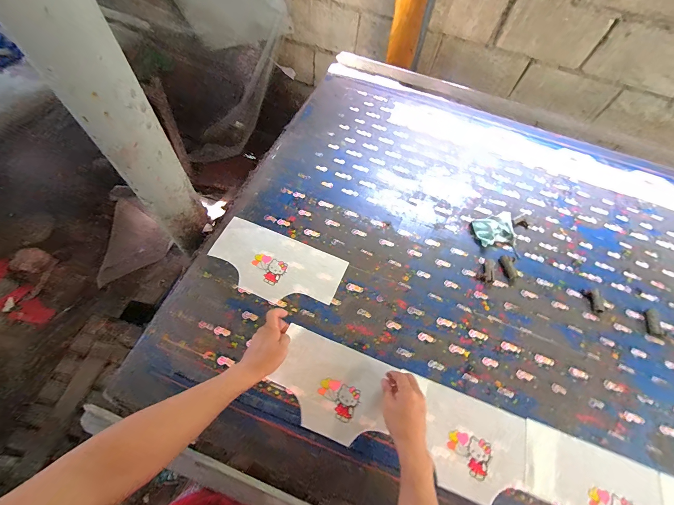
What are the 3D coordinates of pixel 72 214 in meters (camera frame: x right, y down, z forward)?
(-1.418, -0.205, 1.552)

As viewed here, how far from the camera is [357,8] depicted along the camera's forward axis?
1.365 meters

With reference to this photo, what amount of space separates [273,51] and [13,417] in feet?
6.962

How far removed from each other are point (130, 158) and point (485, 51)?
1.495 metres

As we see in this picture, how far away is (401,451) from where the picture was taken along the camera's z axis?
1.551 ft

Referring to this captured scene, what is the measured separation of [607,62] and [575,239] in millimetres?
933

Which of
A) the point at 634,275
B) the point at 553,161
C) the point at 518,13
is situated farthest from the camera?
the point at 518,13

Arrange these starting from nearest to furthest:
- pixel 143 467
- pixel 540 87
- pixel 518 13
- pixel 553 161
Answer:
pixel 143 467 → pixel 553 161 → pixel 518 13 → pixel 540 87

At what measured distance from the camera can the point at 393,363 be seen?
618 millimetres

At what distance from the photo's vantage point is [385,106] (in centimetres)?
102.2

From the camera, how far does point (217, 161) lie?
2018mm

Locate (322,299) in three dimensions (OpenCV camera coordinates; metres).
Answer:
(-0.034, 0.109, 0.673)

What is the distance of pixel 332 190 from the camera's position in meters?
0.827

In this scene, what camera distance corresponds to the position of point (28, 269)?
5.009 feet

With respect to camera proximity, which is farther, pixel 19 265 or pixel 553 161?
pixel 19 265

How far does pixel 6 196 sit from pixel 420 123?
1.543 m

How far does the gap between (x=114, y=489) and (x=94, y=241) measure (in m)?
1.843

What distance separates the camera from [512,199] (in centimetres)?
86.5

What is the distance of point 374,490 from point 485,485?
213mm

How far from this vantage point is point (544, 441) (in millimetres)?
575

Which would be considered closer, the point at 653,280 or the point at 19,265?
the point at 653,280

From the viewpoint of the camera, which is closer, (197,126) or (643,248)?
(643,248)

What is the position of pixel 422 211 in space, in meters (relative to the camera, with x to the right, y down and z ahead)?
(0.243, -0.115, 0.817)
